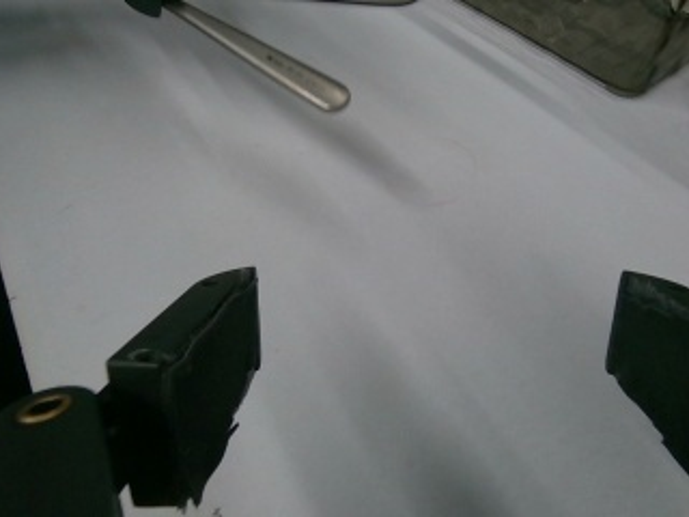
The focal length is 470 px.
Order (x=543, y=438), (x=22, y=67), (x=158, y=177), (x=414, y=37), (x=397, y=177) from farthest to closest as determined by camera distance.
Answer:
(x=22, y=67)
(x=414, y=37)
(x=158, y=177)
(x=397, y=177)
(x=543, y=438)

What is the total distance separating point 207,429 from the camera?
0.074 metres

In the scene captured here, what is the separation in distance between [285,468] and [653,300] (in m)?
0.110

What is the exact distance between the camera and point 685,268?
0.151 m

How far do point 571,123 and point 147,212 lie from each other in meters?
0.189

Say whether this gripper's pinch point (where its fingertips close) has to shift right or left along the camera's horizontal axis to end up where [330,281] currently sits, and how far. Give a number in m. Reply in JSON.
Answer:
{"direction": "left", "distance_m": 0.024}

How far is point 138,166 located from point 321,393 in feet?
0.480

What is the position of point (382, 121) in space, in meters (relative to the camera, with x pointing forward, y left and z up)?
(0.218, -0.018, 0.064)

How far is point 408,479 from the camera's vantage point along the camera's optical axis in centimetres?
13.2

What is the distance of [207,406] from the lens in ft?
0.243

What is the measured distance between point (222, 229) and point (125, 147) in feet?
0.266

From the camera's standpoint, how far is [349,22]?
0.883 ft

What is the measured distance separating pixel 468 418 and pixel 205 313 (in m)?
0.094

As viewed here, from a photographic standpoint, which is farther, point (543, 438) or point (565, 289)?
point (565, 289)

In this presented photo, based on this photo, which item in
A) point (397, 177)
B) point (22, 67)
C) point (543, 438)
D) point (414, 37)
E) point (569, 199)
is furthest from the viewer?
point (22, 67)

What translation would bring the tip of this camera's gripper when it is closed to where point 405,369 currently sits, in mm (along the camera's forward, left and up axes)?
(39, -1, -29)

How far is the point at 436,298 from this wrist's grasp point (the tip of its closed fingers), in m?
0.054

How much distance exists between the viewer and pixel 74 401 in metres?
0.064

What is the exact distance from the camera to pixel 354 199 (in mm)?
194

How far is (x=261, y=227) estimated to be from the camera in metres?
0.195

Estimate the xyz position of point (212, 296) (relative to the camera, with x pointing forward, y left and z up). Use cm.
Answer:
(8.3, 2.2, -0.6)

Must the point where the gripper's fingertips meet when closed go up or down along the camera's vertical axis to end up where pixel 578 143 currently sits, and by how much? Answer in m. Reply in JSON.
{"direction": "up", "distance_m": 0.056}

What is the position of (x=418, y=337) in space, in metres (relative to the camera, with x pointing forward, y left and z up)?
(0.156, -0.025, -0.026)

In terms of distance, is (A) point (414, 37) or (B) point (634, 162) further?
(A) point (414, 37)

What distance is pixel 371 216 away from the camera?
18.8 centimetres

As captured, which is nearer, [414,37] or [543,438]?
[543,438]

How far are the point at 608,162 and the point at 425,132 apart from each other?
7.8cm
